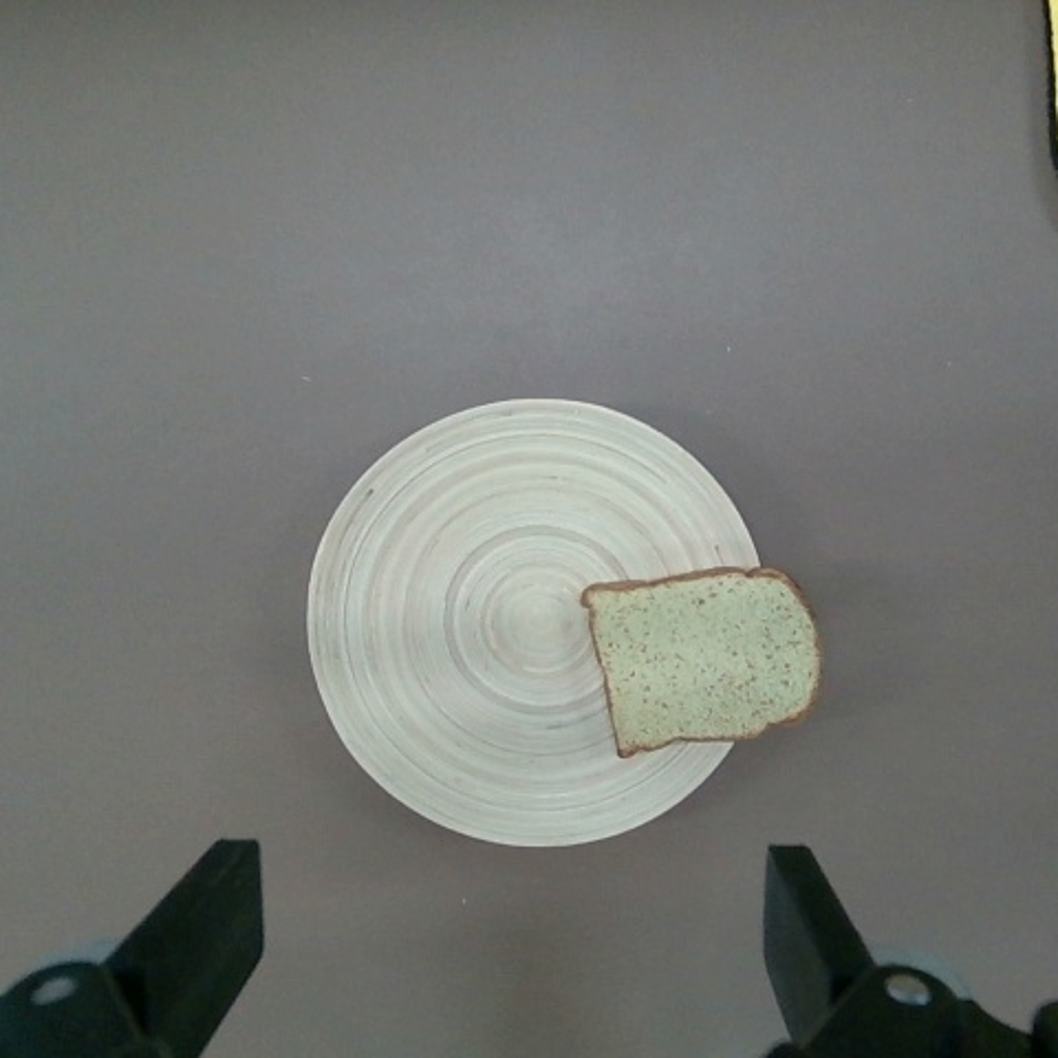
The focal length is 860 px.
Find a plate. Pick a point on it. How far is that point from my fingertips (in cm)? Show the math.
Where the fingertips would meet: pixel (517, 861), depth ~ 16.4 cm
Plate: pixel (457, 638), depth ~ 58.6 cm
Ahead = object depth - fingertip depth = 58.6 - 16.4 = 42.2 cm
Right of the fingertips ~ -6.8 cm
Down from the fingertips ~ 0.6 cm
Total distance = sqrt(ahead**2 + right**2 + down**2) = sqrt(42.2**2 + (-6.8)**2 + 0.6**2) = 42.7 cm
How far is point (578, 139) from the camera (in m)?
0.543
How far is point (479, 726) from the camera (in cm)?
58.9
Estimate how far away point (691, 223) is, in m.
0.550
